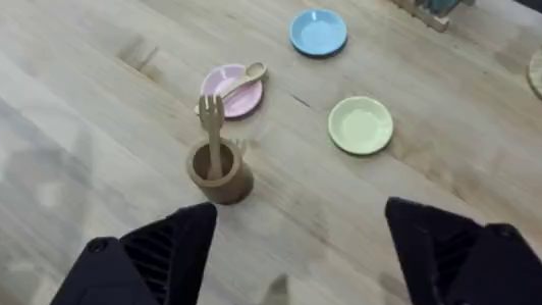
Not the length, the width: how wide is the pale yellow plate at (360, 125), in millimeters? about 78 mm
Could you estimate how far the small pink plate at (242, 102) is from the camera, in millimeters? about 478 mm
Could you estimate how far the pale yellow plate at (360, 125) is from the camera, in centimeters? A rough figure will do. about 46 cm
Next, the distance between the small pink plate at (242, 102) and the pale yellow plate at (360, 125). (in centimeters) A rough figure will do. about 15 cm
